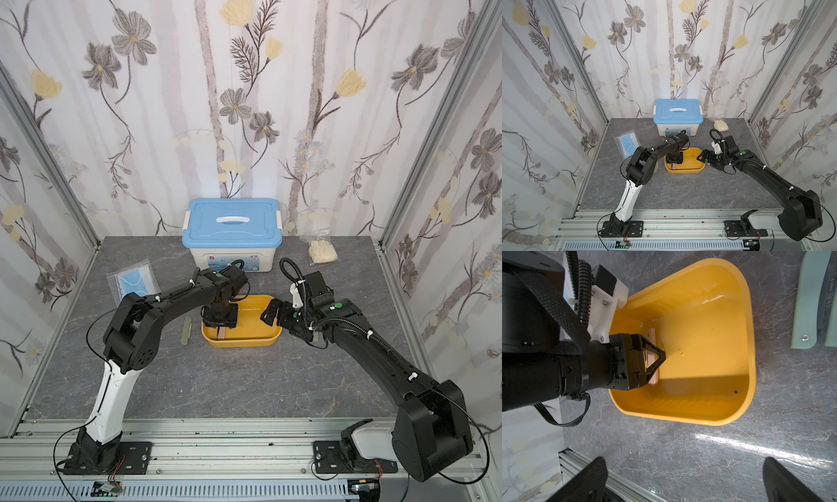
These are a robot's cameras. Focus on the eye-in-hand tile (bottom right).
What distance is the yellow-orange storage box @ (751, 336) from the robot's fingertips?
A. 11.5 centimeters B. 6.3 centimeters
A
